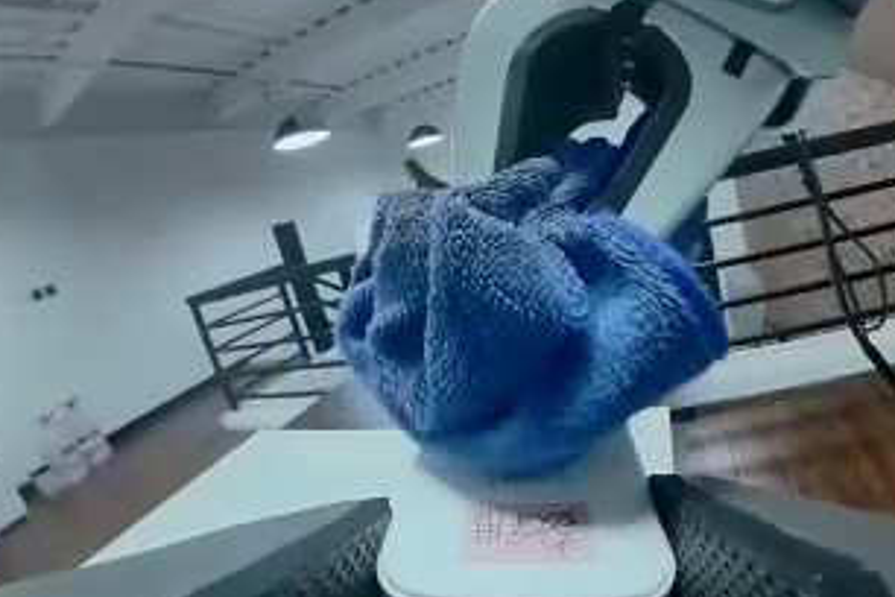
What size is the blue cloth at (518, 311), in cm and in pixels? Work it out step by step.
Real span ~ 7.0 cm
Edge pixels: (445, 191), (596, 438)
Span in the image = sqrt((596 - 445)**2 + (438 - 191)**2) = 289 px
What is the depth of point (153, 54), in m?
2.930
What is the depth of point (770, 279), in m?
1.787
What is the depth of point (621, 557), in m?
0.069
